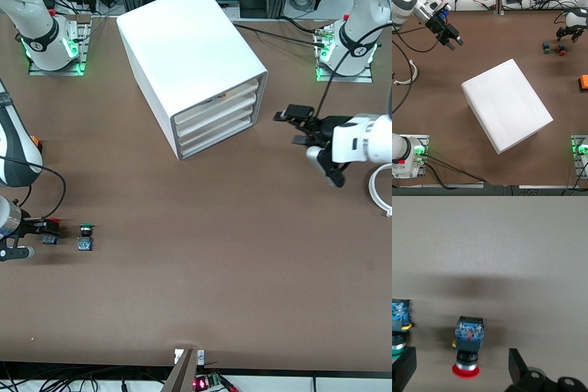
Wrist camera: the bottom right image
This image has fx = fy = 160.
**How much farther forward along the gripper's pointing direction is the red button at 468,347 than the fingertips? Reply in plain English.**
The axial distance from the jaws to the red button at 468,347 is 3.8 centimeters.

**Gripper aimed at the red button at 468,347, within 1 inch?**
yes

